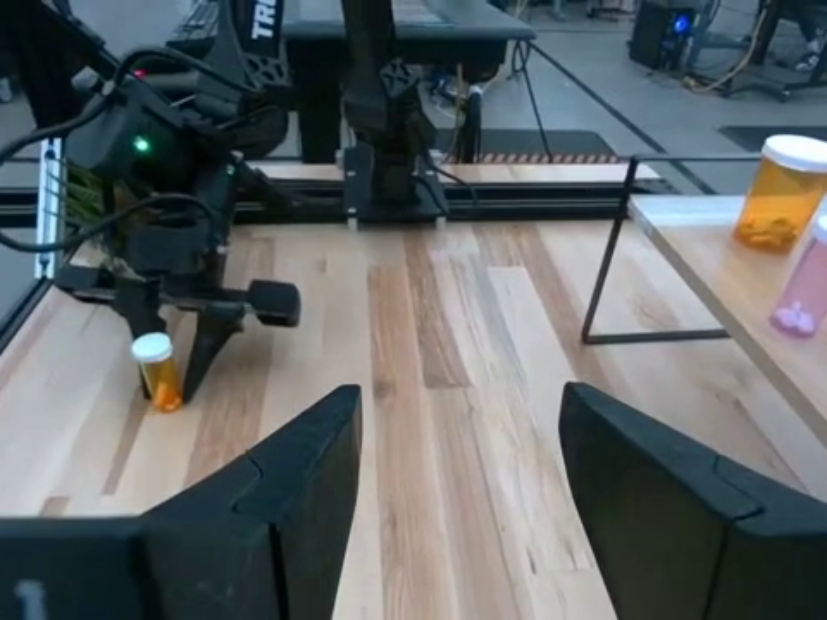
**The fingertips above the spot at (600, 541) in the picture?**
yes

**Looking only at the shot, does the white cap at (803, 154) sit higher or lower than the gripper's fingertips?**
higher

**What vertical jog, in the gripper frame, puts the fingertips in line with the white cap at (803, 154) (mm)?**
28 millimetres up

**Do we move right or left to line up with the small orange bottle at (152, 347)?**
left

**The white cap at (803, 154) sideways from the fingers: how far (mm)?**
229 millimetres right

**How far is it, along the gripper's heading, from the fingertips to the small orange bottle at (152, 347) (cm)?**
27.1 centimetres

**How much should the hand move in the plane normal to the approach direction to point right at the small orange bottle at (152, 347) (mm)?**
198 millimetres left, 108 millimetres down

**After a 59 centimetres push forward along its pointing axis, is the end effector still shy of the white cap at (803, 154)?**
no

